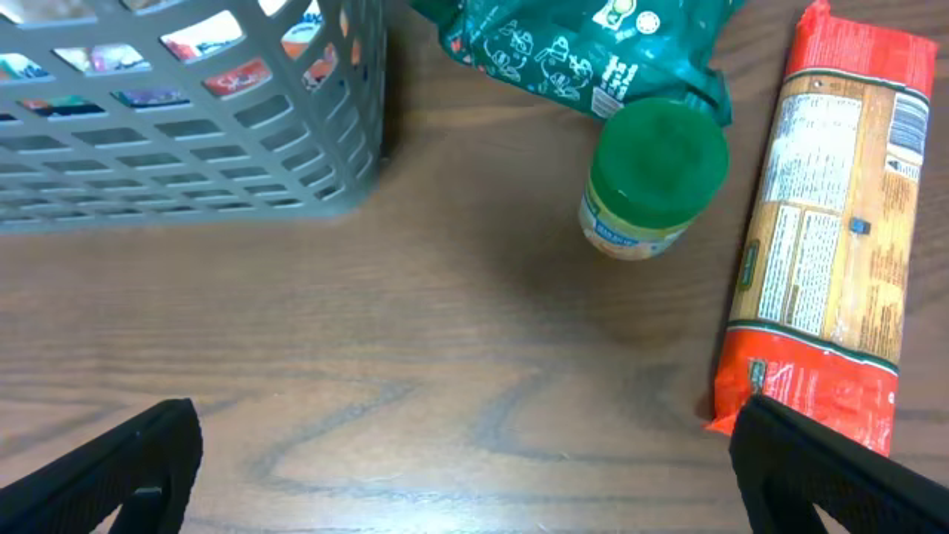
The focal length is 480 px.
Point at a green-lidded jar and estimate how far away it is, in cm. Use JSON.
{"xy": [660, 160], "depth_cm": 24.2}
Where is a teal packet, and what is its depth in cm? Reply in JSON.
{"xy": [598, 54], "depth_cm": 28.5}
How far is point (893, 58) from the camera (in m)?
0.307
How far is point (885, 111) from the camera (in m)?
0.296
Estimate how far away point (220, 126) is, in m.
0.198
